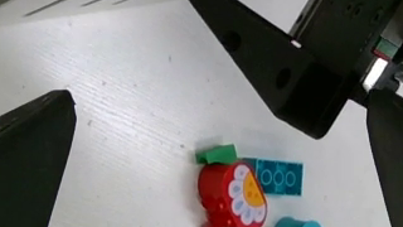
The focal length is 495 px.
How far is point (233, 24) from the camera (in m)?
0.176
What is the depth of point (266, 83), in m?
0.158
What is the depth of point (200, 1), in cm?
18.7
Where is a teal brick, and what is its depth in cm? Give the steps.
Position in the image: (279, 176)
Edges: (269, 195), (272, 161)
Apparent size = sqrt((272 - 269)**2 + (195 - 161)**2) = 34 px
True size ~ 3.0 cm
Depth = focal length * true size / apparent size = 495 * 3.0 / 34 = 43.7 cm
